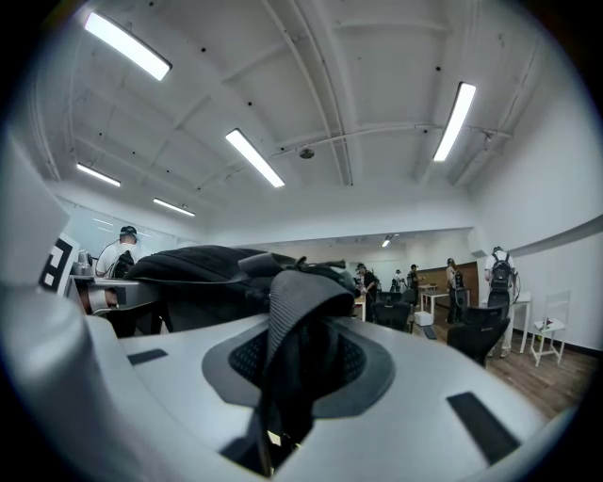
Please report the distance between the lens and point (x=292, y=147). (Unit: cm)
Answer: 250.1 cm.
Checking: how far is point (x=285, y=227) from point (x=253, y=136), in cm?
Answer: 220.8 cm.
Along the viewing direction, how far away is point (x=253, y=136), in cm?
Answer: 224.3 cm.
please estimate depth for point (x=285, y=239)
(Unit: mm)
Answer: 3562 mm.
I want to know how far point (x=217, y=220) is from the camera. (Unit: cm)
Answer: 477.4 cm.
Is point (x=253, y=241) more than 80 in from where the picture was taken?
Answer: Yes.
